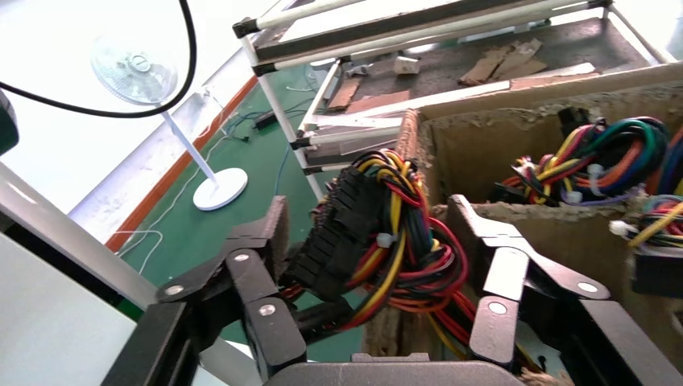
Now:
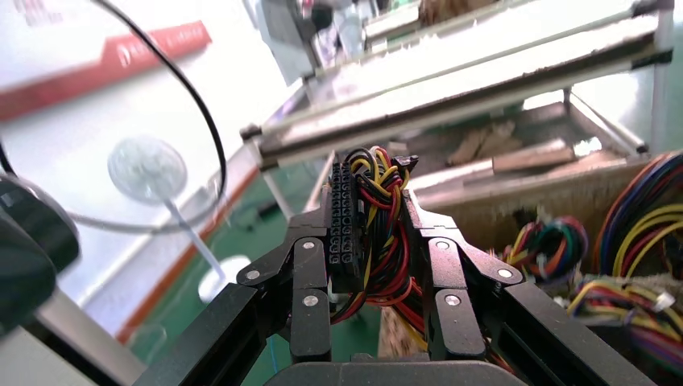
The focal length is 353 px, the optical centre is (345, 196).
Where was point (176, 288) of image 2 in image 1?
[172, 195]
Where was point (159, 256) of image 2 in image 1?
[153, 162]
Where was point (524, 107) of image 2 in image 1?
[553, 22]
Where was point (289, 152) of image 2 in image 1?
[288, 55]
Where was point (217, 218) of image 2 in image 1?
[213, 126]
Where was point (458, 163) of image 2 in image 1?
[472, 83]
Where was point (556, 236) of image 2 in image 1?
[623, 139]
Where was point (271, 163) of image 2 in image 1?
[268, 67]
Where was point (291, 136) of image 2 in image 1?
[290, 35]
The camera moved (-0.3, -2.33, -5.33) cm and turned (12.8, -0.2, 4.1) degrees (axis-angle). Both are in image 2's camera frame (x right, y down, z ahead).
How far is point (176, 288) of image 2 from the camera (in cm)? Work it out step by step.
Match in image 1: (172, 195)
Lens distortion: small
With the camera's turn undone = (172, 195) rotated by (-12.8, 0.2, -4.1) degrees = (172, 288)
Shift in x = 172 − 176 = -4 px, too small to triangulate
Depth by eye ≈ 215.1 cm
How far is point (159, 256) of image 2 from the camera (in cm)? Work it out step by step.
Match in image 1: (153, 162)
Lens distortion: small
With the camera's turn undone = (153, 162) rotated by (-12.8, 0.2, -4.1) degrees = (154, 255)
Shift in x = 154 − 159 = -5 px, too small to triangulate
Depth by eye ≈ 217.7 cm
